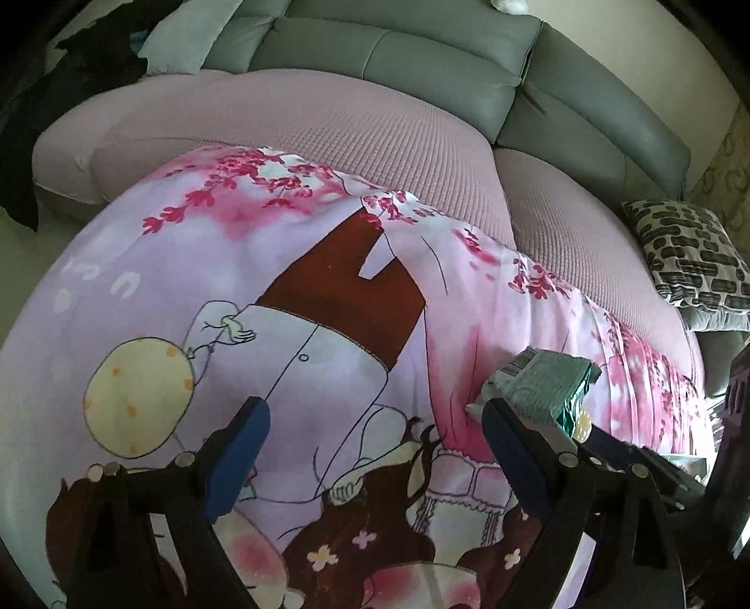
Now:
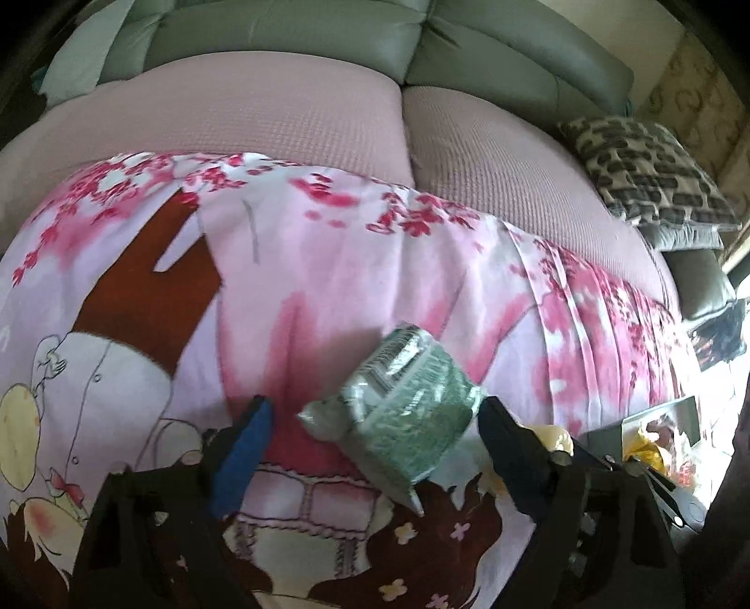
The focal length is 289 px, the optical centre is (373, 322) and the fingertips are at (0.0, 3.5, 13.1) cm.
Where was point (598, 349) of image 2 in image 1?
[641, 404]
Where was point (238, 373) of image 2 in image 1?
[441, 377]
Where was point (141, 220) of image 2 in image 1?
[327, 223]
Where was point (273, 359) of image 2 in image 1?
[464, 371]
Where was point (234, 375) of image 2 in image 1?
[438, 378]
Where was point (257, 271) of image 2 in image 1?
[449, 300]
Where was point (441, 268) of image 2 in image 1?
[554, 326]
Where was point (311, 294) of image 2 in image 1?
[485, 328]
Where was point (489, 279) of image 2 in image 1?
[580, 339]
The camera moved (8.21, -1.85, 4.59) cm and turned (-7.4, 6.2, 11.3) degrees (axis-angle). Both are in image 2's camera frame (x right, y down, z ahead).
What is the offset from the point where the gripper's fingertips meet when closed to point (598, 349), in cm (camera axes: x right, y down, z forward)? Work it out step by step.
Same point in image 1: (641, 404)
Lens distortion: too large to triangulate
Depth by eye ≈ 19.2 cm
Right of the camera ≈ 19.4 cm
Down from the camera ≈ 2.3 cm
Offset = (right, down, depth) − fingertips = (19.4, 2.3, 19.2) − (0.0, 3.5, 13.1) = (19.4, -1.2, 6.1) cm
Would closing now pinch that exact spot? no
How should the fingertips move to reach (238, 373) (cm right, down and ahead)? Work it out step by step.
Same point in image 1: (441, 377)
Lens distortion: too large to triangulate
Depth by eye ≈ 11.4 cm
Right of the camera ≈ -5.9 cm
Down from the camera ≈ 2.2 cm
Offset = (right, down, depth) − fingertips = (-5.9, 2.2, 11.4) − (0.0, 3.5, 13.1) = (-5.9, -1.3, -1.7) cm
Would closing now pinch that exact spot? no
